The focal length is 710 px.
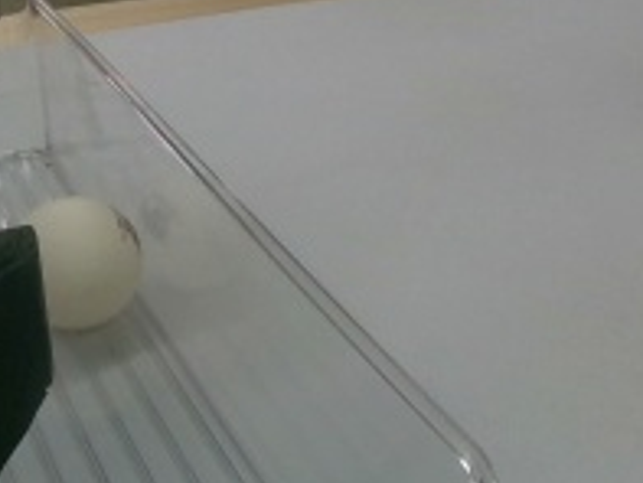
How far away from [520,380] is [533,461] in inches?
1.22

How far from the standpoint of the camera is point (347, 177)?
0.316 m

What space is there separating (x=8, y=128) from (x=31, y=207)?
4.3cm

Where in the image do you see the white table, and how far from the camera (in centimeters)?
[523, 145], 35.8 centimeters

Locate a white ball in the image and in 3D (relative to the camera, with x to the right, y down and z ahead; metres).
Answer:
(89, 262), at (-0.068, 0.006, 0.207)

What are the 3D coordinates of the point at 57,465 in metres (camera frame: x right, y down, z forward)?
(-0.070, 0.059, 0.188)

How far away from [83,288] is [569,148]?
0.257 metres

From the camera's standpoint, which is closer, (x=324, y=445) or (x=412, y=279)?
(x=324, y=445)

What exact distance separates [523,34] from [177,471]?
399 millimetres

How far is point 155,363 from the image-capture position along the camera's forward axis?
0.717 ft

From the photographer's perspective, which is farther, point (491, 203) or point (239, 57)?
point (239, 57)

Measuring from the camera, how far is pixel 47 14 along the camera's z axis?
0.246m

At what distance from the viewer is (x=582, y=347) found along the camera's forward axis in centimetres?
24.8

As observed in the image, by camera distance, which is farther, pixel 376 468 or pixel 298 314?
pixel 376 468

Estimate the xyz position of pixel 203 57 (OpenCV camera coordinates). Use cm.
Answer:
(-6.7, -10.5, 39.9)

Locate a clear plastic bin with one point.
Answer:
[331, 347]

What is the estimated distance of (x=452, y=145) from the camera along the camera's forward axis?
13.77 inches

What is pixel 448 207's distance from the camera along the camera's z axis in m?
0.306

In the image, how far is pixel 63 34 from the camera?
0.769 feet

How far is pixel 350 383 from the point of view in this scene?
5.46 inches
